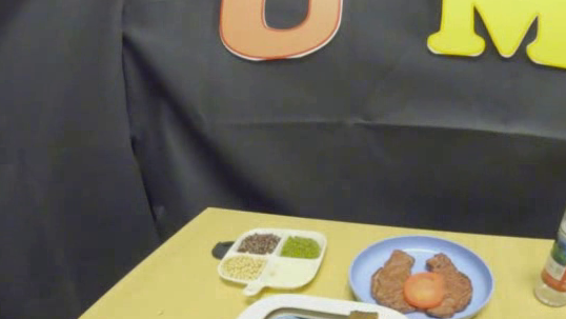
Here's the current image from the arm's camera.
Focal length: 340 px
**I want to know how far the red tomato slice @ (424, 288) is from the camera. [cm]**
37.9

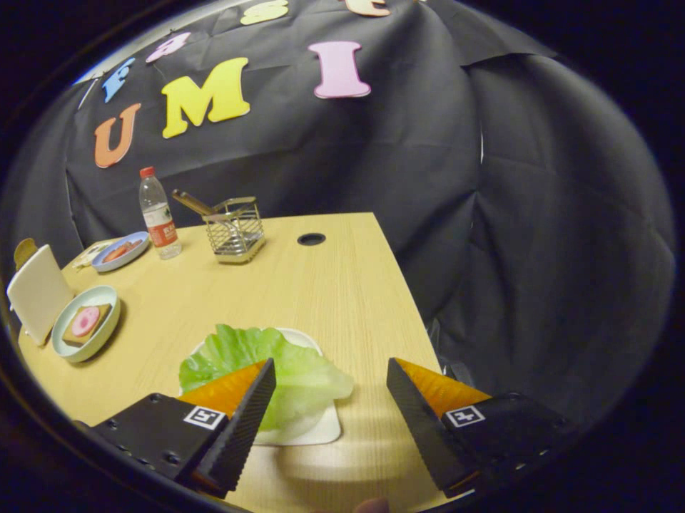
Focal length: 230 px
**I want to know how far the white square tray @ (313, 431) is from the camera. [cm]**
12.2

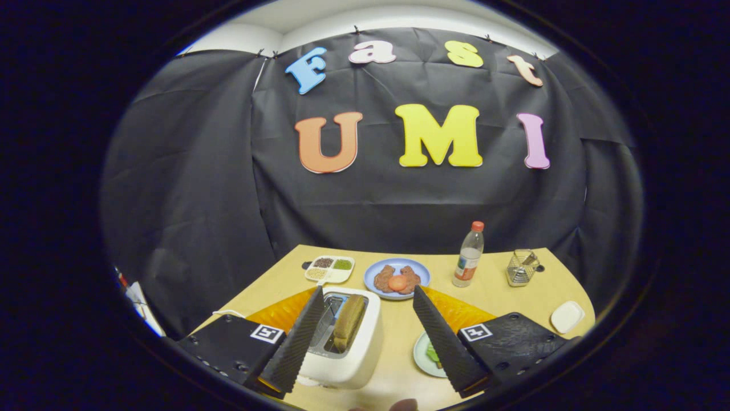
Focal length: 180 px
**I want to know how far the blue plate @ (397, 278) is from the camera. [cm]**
51.5

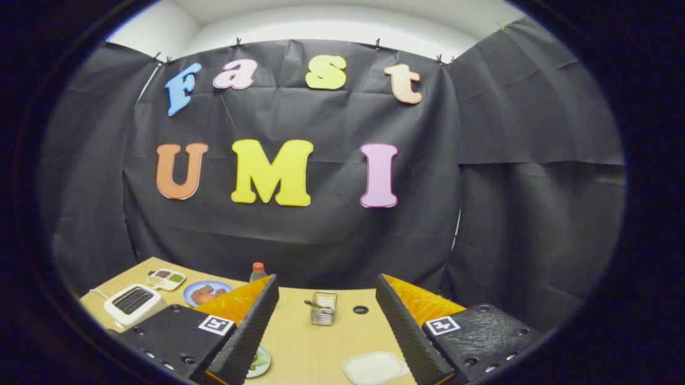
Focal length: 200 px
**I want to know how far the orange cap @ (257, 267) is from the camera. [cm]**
49.0

